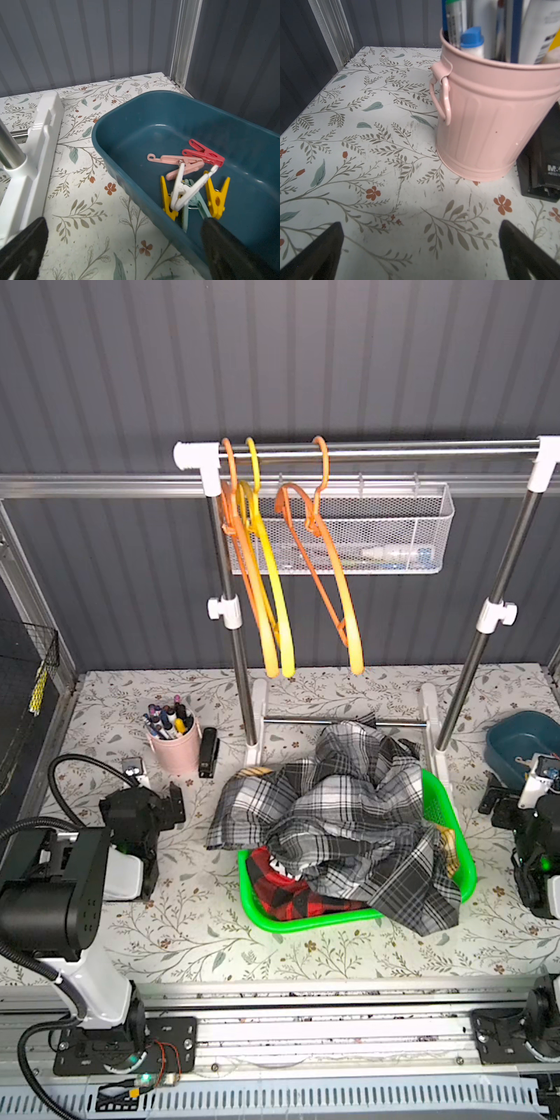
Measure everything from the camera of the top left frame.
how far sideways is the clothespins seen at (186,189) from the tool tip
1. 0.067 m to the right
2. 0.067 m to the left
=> 1
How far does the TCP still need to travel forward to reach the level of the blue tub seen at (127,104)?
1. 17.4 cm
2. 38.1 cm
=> 1
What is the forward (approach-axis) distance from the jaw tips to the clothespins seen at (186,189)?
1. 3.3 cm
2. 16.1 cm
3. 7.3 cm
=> 3
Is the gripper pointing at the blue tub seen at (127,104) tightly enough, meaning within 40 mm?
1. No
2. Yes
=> 2
